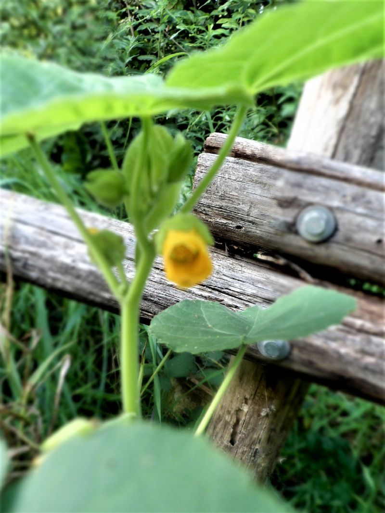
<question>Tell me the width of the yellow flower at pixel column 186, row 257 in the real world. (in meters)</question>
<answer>0.019 m.</answer>
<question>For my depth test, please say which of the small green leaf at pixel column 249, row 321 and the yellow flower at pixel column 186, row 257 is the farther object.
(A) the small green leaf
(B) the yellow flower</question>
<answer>(A)</answer>
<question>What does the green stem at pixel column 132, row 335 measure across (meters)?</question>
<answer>0.005 m.</answer>
